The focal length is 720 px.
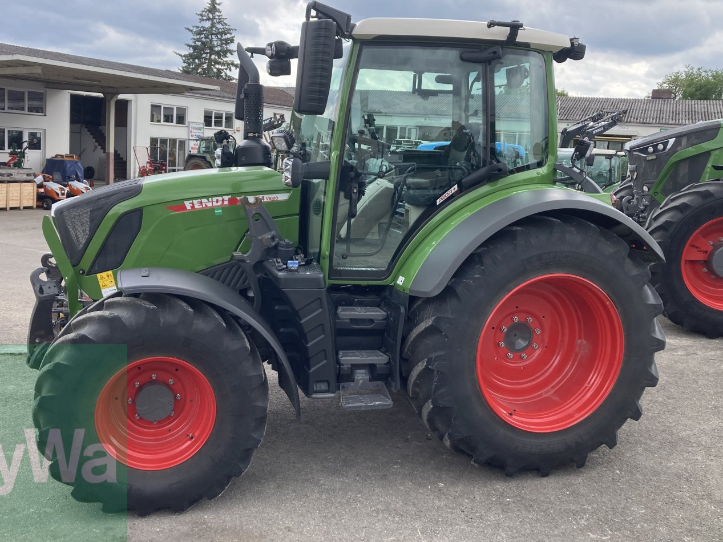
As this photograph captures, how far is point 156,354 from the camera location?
3.48 m

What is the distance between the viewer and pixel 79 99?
110 feet

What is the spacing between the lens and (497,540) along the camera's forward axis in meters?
3.48

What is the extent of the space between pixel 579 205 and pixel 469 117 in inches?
31.0

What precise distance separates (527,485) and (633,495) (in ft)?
1.82

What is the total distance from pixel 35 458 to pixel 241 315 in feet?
5.12

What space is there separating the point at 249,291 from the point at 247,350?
0.61 metres

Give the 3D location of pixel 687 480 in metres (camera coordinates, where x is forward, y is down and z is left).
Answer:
(4.19, 1.20, -1.86)

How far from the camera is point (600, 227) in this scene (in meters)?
4.21

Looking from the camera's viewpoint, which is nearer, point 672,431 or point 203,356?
point 203,356

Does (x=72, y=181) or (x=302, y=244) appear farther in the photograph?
(x=72, y=181)

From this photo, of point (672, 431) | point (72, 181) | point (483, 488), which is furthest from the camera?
point (72, 181)

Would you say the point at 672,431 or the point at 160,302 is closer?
the point at 160,302

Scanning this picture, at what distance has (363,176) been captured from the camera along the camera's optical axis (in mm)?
4046

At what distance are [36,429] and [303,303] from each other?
58.7 inches

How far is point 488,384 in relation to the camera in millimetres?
4245

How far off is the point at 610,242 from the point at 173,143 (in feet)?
103

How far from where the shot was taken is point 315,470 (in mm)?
4126

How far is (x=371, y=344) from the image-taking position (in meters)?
4.20

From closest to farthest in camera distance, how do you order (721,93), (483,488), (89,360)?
1. (89,360)
2. (483,488)
3. (721,93)

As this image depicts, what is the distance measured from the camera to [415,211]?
419 centimetres

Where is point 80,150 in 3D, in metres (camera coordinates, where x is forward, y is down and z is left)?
(33.69, -5.76, 13.48)

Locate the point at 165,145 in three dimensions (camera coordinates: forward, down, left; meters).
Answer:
(32.81, -5.84, 9.08)
